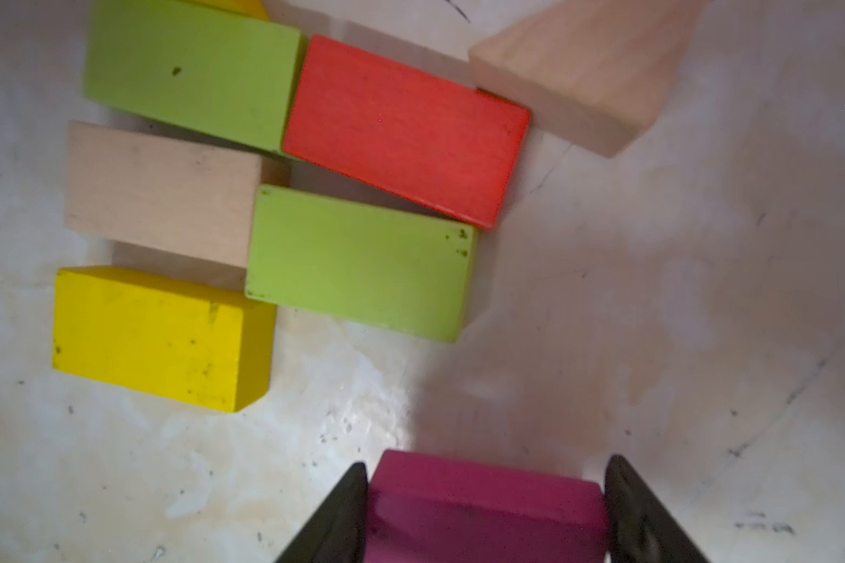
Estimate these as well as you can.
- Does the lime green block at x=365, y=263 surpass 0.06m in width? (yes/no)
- no
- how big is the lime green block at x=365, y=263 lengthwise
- 0.062m
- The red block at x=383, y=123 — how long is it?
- 0.060m
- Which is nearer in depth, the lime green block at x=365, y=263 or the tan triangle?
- the tan triangle
